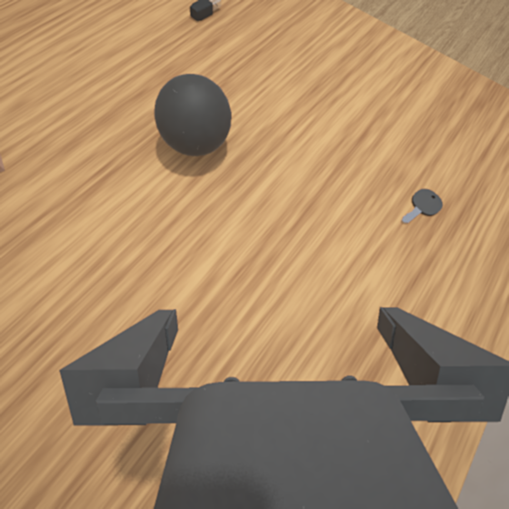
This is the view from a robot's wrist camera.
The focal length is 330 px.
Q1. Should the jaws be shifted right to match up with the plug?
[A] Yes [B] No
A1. [B] No

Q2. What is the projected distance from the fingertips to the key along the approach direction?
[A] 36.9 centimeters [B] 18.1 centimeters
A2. [B] 18.1 centimeters

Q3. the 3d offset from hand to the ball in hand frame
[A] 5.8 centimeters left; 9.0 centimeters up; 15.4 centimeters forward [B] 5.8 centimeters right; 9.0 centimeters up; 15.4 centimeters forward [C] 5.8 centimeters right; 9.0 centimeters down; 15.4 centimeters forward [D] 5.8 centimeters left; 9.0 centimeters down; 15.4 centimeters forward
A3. [A] 5.8 centimeters left; 9.0 centimeters up; 15.4 centimeters forward

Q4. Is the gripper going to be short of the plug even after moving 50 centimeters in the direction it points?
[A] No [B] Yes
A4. [A] No

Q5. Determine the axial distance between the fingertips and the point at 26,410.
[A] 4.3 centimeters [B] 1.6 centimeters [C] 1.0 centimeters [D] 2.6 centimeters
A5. [A] 4.3 centimeters

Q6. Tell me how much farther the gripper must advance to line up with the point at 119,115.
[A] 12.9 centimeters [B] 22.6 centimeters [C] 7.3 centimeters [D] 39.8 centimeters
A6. [B] 22.6 centimeters

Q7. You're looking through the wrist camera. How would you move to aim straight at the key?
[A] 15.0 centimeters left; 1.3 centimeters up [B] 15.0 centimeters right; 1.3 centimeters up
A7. [B] 15.0 centimeters right; 1.3 centimeters up

